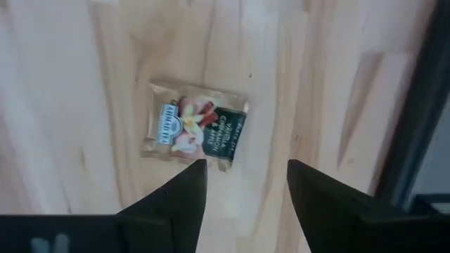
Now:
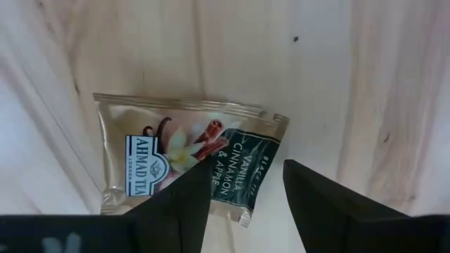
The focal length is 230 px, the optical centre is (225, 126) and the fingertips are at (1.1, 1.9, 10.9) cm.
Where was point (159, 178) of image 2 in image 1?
[176, 133]
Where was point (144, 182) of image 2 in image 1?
[167, 134]
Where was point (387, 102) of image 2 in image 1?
[295, 116]
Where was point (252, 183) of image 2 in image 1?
[232, 142]
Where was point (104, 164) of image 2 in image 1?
[146, 118]
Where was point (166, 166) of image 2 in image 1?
[180, 126]
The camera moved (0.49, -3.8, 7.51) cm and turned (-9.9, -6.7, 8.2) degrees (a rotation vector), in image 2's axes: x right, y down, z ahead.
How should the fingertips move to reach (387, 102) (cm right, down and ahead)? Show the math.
Same point in image 1: (295, 116)
Lens distortion: small
With the camera's turn undone = (295, 116) rotated by (9.9, 6.7, -8.2) degrees = (323, 61)
Disparity in x = 323 - 387 = -64 px
Pixels from centre = 323 - 225 = 98 px
Depth = (focal length · move right - pixels from centre · move ahead) / disparity = (230 · 0.49 - 98 · 7.51) / (-64) = (112.7 - 735.98) / (-64) = -623.28 / (-64) = 9.7 cm
Right of the camera = (x - centre x) · depth / focal length = (387 - 225) · 9.7 / 230 = 6.8 cm
Down from the camera = (y - centre y) · depth / focal length = (102 - 126) · 9.7 / 230 = -1.0 cm
Offset = (right, down, depth) - fingertips = (6.8, -1.0, 9.7) - (1.1, 1.9, 10.9) = (5.7, -2.9, -1.2) cm
Between the fingers? no
